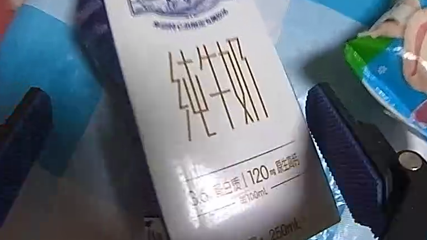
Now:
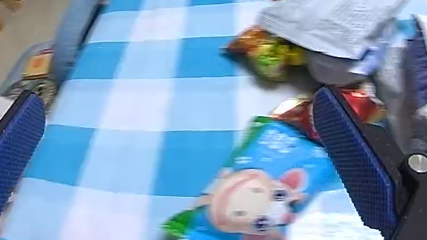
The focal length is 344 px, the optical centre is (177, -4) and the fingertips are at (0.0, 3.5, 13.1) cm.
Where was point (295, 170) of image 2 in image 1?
out of view
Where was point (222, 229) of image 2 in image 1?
[409, 80]
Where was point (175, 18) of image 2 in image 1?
out of view
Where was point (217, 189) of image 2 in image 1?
[409, 20]
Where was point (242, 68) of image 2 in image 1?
out of view
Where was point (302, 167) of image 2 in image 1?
out of view
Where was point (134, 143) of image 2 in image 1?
out of view
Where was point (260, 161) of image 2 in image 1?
out of view
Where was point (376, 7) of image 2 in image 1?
out of view
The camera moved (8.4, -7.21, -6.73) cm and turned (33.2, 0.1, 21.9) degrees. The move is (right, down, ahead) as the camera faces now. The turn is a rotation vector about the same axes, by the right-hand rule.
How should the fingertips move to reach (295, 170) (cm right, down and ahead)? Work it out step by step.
In image 1: out of view, so can't triangulate
Estimated depth: about 17.6 cm
Right of the camera: about 7.0 cm
Down from the camera: about 10.3 cm
Offset = (right, down, depth) - fingertips = (7.0, 10.3, 17.6) - (0.0, 3.5, 13.1) = (7.0, 6.8, 4.5) cm
Between the fingers? no
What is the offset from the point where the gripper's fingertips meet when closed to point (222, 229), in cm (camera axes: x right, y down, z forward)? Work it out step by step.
In image 1: (409, 80)
Lens distortion: too large to triangulate
Estimated depth: about 15.1 cm
Right of the camera: about 2.4 cm
Down from the camera: about 12.4 cm
Offset = (right, down, depth) - fingertips = (2.4, 12.4, 15.1) - (0.0, 3.5, 13.1) = (2.4, 8.9, 2.0) cm
Between the fingers? no
